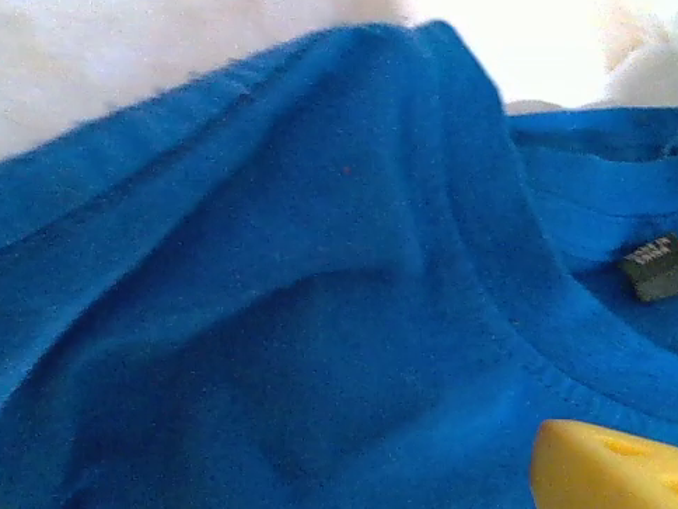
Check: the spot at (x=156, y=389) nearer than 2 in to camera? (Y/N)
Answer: N
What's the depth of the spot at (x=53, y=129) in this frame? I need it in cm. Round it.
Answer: 9 cm
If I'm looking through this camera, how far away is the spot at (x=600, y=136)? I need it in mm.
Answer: 150 mm
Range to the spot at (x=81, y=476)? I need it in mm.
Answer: 86 mm
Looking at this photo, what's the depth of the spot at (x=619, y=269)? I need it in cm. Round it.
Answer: 14 cm
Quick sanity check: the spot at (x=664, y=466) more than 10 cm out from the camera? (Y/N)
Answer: N
